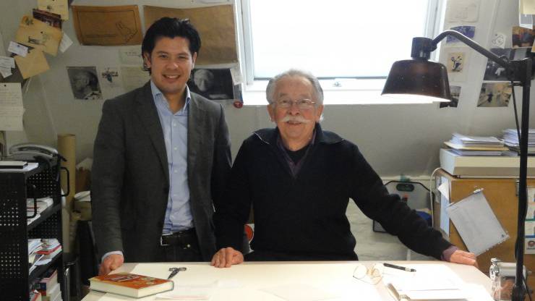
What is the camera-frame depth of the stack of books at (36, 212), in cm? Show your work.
Edges: (28, 198), (28, 225)
Physical size parallel to the image plane: about 12.7 cm
Size in pixels = 225 - 198 = 27 px
Focal length: about 480 px
Depth = focal length * physical size / size in pixels = 480 * 12.7 / 27 = 225.8 cm
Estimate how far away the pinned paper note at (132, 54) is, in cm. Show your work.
Edges: (118, 55), (141, 55)
Physical size parallel to the image plane: about 12.2 cm
Size in pixels = 141 - 118 = 23 px
Depth = focal length * physical size / size in pixels = 480 * 12.2 / 23 = 254.6 cm
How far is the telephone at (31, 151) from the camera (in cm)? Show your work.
Edges: (9, 151), (58, 152)
Physical size parallel to the image plane: about 24.6 cm
Size in pixels = sqrt((58 - 9)^2 + (152 - 151)^2) = 49 px
Depth = focal length * physical size / size in pixels = 480 * 24.6 / 49 = 241.0 cm
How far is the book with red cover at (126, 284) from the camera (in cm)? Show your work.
Edges: (92, 277), (169, 291)
Physical size parallel to the image plane: about 22.2 cm
Size in pixels = sqrt((169 - 92)^2 + (291 - 277)^2) = 78 px
Depth = focal length * physical size / size in pixels = 480 * 22.2 / 78 = 136.6 cm
